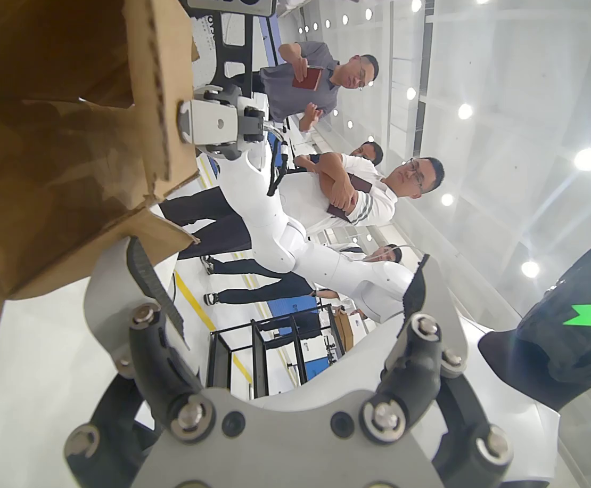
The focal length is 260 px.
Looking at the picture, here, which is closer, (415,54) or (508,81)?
(508,81)

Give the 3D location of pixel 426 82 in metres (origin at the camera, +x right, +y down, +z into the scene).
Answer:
(1.927, -2.363, 3.649)

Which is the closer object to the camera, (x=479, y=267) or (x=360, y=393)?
(x=360, y=393)

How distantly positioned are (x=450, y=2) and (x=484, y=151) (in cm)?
182.9

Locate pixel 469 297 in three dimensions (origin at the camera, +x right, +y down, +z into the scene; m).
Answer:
(2.671, 0.821, 3.859)

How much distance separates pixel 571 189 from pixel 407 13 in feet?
10.661

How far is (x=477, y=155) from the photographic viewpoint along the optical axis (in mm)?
3189

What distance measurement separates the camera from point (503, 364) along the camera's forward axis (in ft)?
1.181

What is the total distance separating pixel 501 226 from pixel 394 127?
99.87 inches

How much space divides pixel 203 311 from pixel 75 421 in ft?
6.615

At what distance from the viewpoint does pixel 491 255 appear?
3.365 meters

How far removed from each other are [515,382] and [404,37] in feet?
16.188

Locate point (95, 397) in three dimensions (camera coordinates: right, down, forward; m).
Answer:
(-0.265, 0.204, 0.316)

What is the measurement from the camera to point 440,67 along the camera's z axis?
10.868 ft

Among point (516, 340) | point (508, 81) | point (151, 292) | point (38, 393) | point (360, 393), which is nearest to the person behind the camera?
point (360, 393)

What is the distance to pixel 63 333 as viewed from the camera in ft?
0.965

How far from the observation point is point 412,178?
1.198 m

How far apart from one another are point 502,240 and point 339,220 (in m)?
3.094

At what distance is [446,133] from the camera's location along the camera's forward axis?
140.53 inches

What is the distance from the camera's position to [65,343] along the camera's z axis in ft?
0.959

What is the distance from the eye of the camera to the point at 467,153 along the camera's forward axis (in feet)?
10.880

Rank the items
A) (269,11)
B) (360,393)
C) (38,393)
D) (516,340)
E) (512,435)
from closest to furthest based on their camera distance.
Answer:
(360,393) → (269,11) → (38,393) → (512,435) → (516,340)

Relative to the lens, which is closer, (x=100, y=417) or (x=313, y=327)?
(x=100, y=417)
